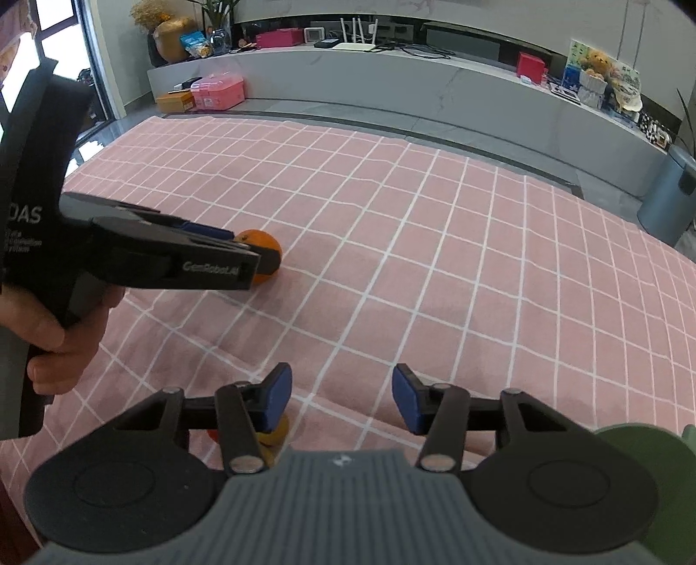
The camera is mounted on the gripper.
In this photo, does the surface at column 278, row 318 lie less than 0.6 feet from the point the shot was taken from?

No

In this photo, does the surface at column 176, row 258 lie less than 0.23 feet from the point the shot was taken from?

No

In this photo, does the surface at column 439, row 40 lie less than 2.6 feet from the point the shot was taken from?

No

In this photo, does the surface at column 267, row 89 lie less than 10 feet from the point the shot was taken from?

Yes

In this photo, does the surface at column 380, row 290 lie less than 0.5 feet from the point the shot was taken from?

No

In this photo, does the surface at column 418, row 108 lie less than 3 feet from the point the shot was taken from?

No

